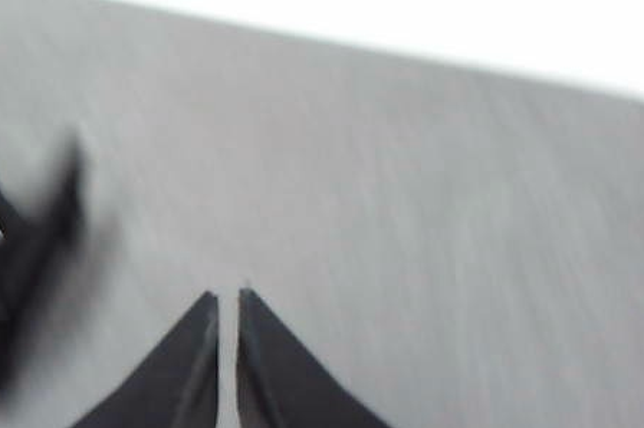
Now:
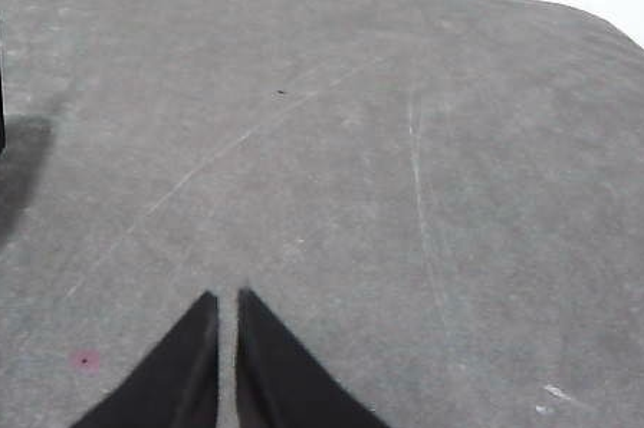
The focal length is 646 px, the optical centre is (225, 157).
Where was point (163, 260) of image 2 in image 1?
hidden
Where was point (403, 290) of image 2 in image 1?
[443, 410]
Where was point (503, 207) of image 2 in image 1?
[549, 319]
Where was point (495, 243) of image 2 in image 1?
[536, 361]
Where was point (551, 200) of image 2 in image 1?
[597, 313]
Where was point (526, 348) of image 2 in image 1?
out of view
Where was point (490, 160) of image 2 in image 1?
[541, 262]
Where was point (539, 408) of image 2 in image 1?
out of view
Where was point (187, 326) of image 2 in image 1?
on the gripper
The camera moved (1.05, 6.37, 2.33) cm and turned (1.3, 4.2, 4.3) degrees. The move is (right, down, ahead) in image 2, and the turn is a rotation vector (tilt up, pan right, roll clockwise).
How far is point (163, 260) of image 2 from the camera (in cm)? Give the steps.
Match in image 1: hidden, so can't triangulate
Depth ≈ 30.4 cm
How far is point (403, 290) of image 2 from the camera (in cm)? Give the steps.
Match in image 1: (443, 410)
Lens distortion: small
Without the rotation = (443, 410) rotated by (-1.3, -4.2, -4.3) degrees = (412, 406)
Parallax in y = 406 - 290 = 116 px
Pixels from centre = 406 - 157 = 249 px
Depth = (focal length * move down - pixels from centre * move ahead) / parallax = (646 * 6.37 - 249 * 2.33) / 116 = (4115.02 - 580.17) / 116 = 3534.85 / 116 = 30.5 cm
